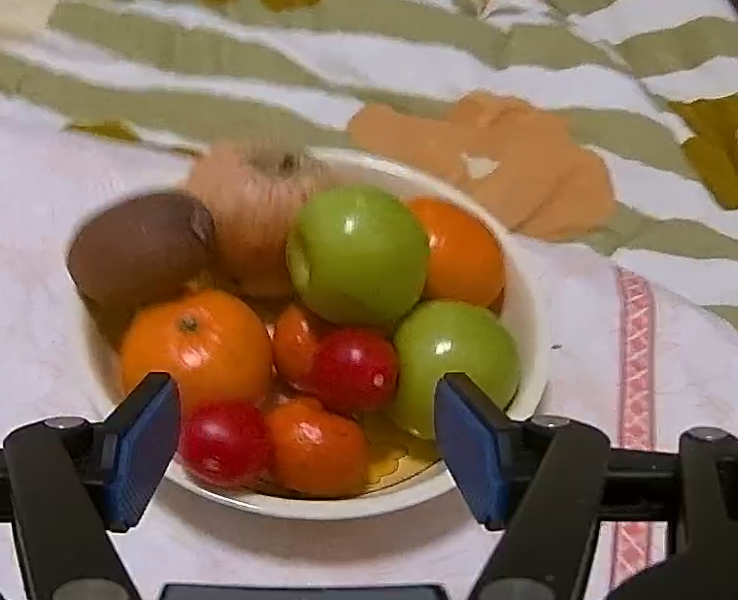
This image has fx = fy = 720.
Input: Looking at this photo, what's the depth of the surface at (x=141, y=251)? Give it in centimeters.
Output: Approximately 25.4 centimeters
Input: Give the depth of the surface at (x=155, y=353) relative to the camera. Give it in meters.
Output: Approximately 0.253 meters
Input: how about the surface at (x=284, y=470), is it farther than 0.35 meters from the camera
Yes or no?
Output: No
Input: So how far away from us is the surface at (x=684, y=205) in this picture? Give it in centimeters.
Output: Approximately 68.9 centimeters
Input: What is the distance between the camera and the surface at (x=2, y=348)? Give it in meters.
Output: Approximately 0.295 meters
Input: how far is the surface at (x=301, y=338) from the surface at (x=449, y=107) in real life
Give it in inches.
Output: Approximately 21.8 inches
